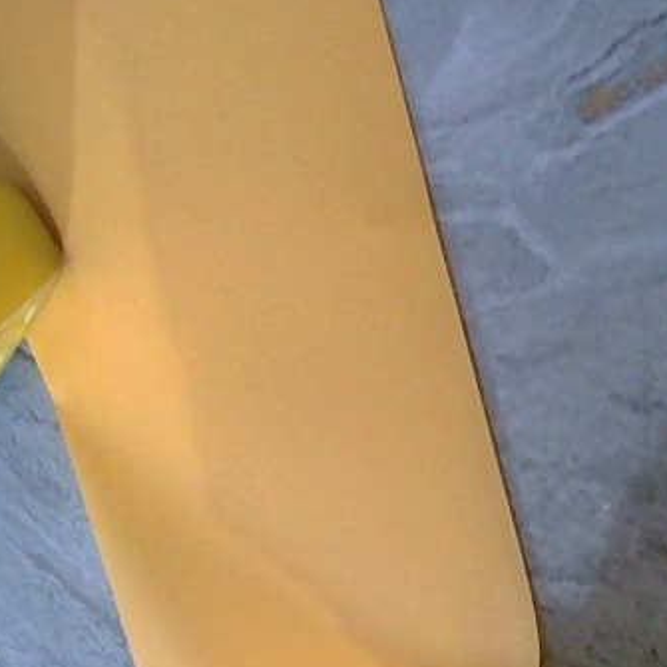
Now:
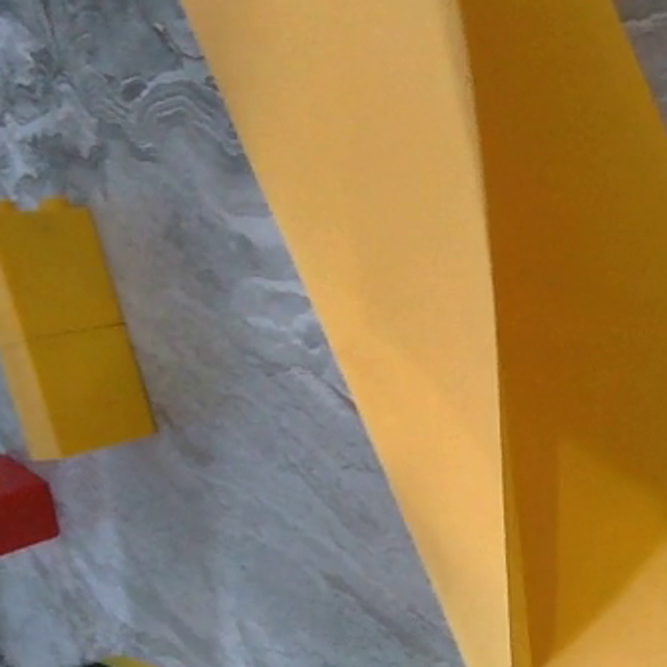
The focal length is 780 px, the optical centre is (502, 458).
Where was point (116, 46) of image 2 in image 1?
out of view
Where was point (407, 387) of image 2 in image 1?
[37, 306]
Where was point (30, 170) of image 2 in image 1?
out of view
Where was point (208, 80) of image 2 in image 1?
out of view
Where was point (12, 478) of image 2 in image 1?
out of view
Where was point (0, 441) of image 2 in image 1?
out of view
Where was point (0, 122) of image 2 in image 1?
out of view
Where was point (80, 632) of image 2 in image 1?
out of view
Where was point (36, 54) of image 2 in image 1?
out of view
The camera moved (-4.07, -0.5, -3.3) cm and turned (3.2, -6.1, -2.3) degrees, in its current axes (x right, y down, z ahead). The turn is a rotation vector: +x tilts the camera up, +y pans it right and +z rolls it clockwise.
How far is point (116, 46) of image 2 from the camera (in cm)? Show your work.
In image 1: out of view, so can't triangulate
Depth by eye ≈ 21.2 cm
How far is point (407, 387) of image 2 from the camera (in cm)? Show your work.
In image 1: (37, 306)
Lens distortion: small
Corrected for the turn = (37, 306) rotated by (-3.2, 6.1, 2.3) degrees = (152, 342)
Disparity in x = 152 - 407 = -255 px
Pixels from centre = 152 - 502 = -350 px
Depth = (focal length · move right - pixels from centre · move ahead) / disparity = (780 · (-4.07) - (-350) · (-3.3)) / (-255) = (-3174.6 - 1155) / (-255) = -4329.6 / (-255) = 17.0 cm
